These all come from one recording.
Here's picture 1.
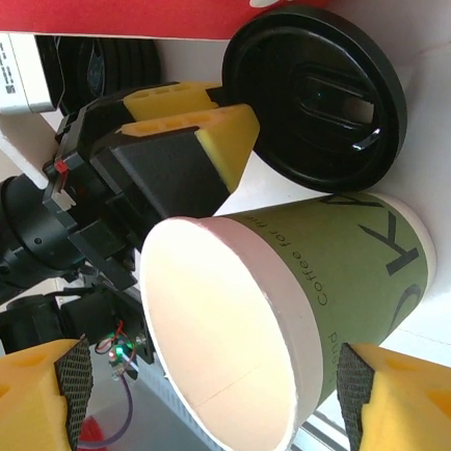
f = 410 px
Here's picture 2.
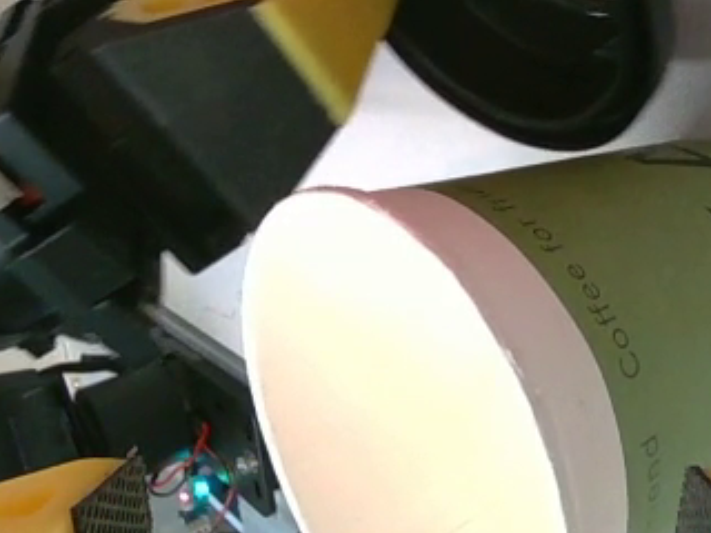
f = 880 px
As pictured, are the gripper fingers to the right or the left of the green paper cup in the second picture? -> Left.
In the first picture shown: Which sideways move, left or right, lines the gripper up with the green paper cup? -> Right.
